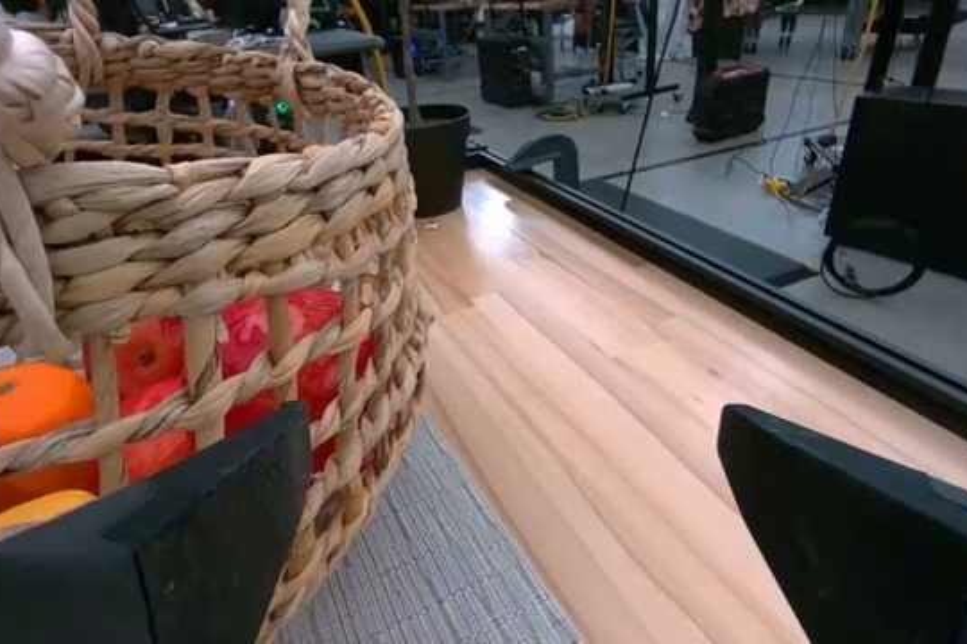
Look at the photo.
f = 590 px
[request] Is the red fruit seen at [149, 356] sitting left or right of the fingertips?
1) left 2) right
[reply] 1
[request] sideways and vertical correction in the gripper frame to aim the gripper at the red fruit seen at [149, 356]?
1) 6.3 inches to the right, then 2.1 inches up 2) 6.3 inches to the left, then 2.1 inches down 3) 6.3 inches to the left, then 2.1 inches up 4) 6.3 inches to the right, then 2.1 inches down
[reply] 2
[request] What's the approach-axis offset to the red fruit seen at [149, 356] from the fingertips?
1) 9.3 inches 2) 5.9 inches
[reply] 2
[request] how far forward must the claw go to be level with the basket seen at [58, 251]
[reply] 0.5 inches
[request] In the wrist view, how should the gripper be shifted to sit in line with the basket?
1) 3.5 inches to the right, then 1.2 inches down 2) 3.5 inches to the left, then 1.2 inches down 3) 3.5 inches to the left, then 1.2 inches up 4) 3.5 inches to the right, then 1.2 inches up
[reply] 3
